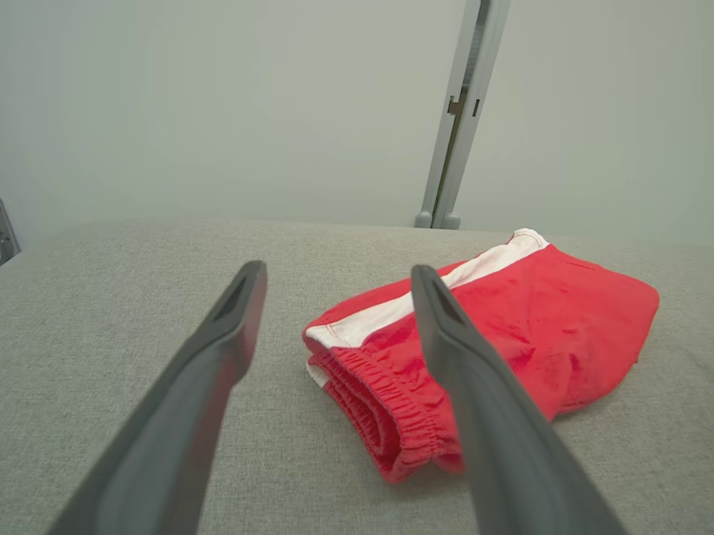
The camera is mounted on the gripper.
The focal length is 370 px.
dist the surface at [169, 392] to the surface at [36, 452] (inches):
8
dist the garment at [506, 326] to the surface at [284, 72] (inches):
25
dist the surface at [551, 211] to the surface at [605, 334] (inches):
29
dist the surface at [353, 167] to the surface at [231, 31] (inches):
14
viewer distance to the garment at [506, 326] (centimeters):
29
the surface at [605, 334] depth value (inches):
11
